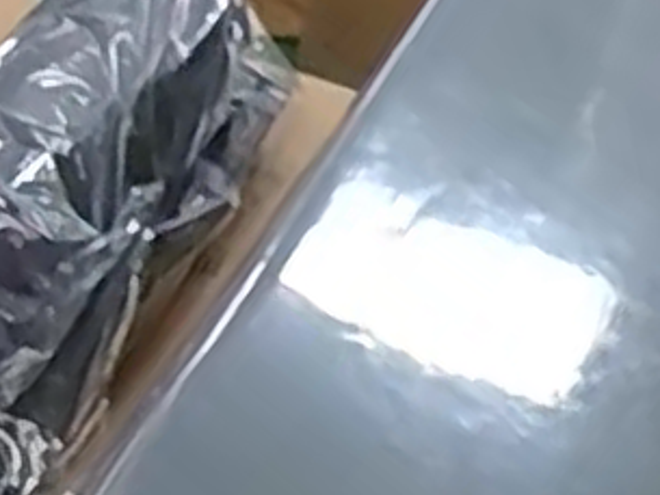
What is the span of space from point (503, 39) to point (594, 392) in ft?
1.143

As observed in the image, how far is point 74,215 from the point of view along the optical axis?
1.023m

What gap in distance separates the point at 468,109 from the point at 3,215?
349 millimetres

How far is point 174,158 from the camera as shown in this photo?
115.8cm

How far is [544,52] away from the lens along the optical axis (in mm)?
1118

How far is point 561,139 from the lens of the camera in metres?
1.054

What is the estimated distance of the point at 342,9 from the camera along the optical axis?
2.266m

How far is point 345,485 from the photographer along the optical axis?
77.5 centimetres

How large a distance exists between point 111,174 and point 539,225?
31.9cm

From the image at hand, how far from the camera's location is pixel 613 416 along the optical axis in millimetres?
859

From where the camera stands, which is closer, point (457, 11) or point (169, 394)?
point (169, 394)

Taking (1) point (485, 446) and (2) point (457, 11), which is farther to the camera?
(2) point (457, 11)

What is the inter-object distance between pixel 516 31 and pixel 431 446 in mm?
435

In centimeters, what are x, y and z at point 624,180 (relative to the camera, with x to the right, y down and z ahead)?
(21.3, -4.9, 104.5)

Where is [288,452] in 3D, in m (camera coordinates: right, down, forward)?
(-0.023, 0.113, 0.778)

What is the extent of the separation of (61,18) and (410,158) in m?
0.377

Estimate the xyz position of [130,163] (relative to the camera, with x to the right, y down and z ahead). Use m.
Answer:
(-0.154, -0.065, 1.075)

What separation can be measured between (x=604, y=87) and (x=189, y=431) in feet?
1.623

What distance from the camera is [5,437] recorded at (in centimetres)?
94.6

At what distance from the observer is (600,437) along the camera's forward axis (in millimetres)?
842
